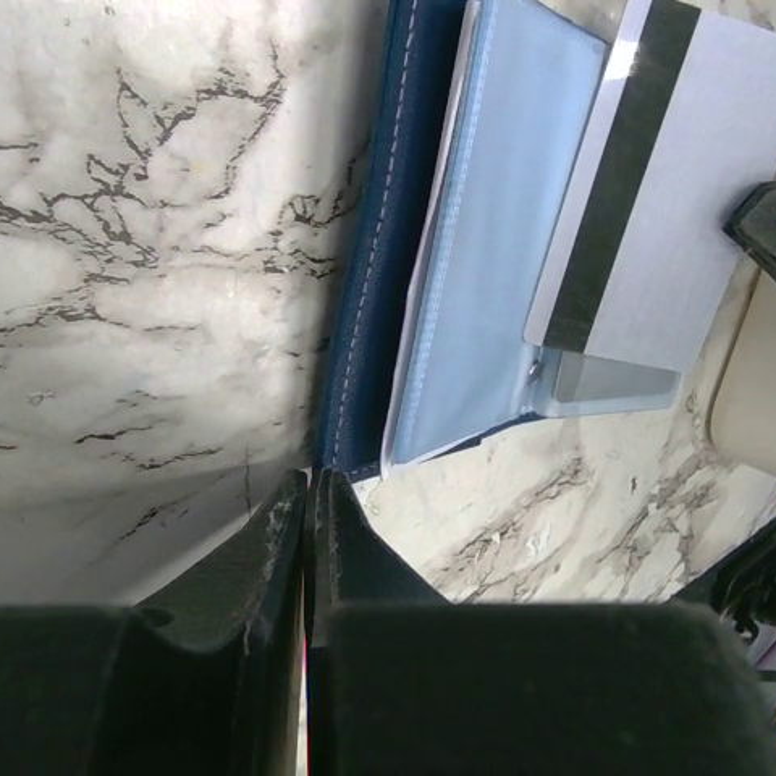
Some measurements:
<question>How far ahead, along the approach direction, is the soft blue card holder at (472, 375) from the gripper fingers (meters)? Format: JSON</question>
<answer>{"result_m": 0.030}</answer>
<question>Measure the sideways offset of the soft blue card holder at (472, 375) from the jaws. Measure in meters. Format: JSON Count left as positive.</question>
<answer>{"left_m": -0.037}</answer>
